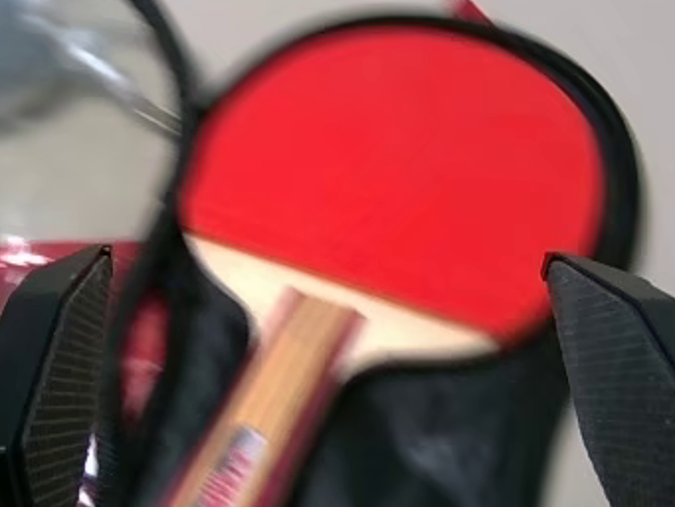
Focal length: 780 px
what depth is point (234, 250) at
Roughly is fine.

Around 25 centimetres

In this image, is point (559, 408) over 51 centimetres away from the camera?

No

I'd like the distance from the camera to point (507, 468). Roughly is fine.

Around 22 centimetres

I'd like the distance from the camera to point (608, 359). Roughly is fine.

Around 11 centimetres

